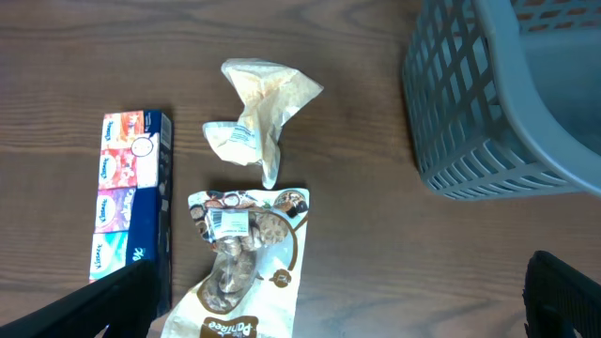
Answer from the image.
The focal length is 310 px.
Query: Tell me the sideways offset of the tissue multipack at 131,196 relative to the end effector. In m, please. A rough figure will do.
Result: left by 0.21 meters
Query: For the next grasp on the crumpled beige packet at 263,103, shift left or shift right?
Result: left
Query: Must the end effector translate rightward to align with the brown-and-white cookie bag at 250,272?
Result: no
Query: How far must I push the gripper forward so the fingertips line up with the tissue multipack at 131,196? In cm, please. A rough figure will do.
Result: about 25 centimeters
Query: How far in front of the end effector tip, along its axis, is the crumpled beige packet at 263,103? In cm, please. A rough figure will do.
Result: about 34 centimeters
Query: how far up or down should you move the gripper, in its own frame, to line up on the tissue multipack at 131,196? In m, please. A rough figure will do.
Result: down by 0.12 meters
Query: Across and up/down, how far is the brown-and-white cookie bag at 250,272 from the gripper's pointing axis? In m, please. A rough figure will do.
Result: left by 0.06 meters and down by 0.21 meters
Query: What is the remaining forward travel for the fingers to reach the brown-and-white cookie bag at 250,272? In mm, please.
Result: about 208 millimeters
